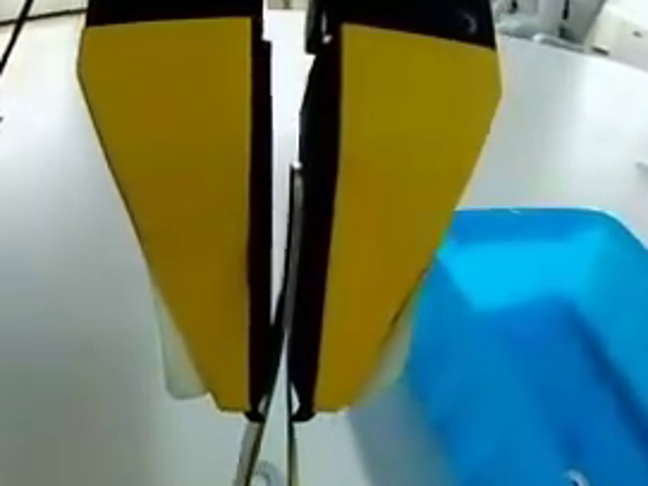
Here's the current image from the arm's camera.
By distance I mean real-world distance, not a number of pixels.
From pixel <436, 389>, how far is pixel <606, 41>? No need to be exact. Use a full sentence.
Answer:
A string stretched from pixel <436, 389> to pixel <606, 41> would measure 367 cm.
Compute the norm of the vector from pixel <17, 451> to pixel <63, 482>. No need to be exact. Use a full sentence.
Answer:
distance from pixel <17, 451> to pixel <63, 482> is roughly 2 cm
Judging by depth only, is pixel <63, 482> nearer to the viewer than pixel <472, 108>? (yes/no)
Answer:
No.
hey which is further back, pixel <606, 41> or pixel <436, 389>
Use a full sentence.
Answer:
Of pixel <606, 41> and pixel <436, 389>, the camera is farther from pixel <606, 41>.
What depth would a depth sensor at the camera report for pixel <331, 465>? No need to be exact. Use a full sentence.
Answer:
Pixel <331, 465> lies at roughly 16 cm from the camera.
